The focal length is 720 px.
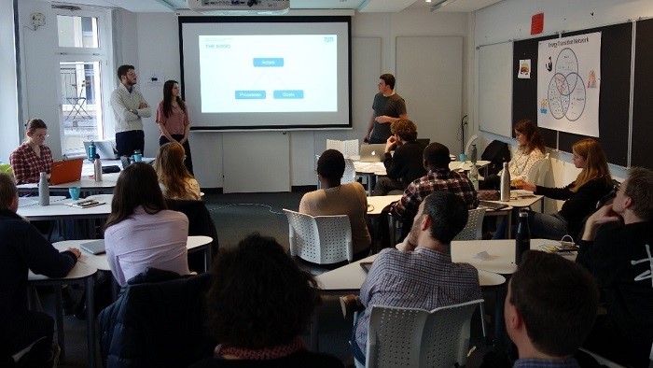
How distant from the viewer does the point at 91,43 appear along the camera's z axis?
33.3 ft

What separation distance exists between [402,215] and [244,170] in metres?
6.34

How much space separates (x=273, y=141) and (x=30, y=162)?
474 centimetres

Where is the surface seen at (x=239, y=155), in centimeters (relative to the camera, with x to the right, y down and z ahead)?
(-134, -44, 1112)

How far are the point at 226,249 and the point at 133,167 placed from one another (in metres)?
2.07

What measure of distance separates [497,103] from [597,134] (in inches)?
119

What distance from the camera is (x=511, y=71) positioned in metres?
9.26

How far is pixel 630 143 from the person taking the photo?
248 inches

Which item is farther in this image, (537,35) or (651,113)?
(537,35)

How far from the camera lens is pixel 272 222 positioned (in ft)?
29.3

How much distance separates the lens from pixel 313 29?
10.8 meters

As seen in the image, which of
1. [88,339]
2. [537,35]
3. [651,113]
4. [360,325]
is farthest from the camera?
[537,35]

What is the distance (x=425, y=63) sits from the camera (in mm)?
11094

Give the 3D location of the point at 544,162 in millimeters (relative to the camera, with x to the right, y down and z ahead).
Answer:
(2187, -220, 7254)

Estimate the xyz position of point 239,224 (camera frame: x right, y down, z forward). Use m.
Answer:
(-1.07, 0.50, 8.88)

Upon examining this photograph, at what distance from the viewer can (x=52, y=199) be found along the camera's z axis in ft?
19.8

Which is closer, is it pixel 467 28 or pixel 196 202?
pixel 196 202

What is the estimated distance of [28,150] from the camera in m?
6.84

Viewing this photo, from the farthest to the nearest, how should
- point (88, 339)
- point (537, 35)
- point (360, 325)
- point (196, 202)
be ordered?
1. point (537, 35)
2. point (196, 202)
3. point (88, 339)
4. point (360, 325)

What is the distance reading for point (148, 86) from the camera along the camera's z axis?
1084cm

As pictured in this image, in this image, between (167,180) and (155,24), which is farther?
(155,24)

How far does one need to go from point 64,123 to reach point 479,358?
714 centimetres

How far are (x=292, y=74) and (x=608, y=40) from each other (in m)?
5.26
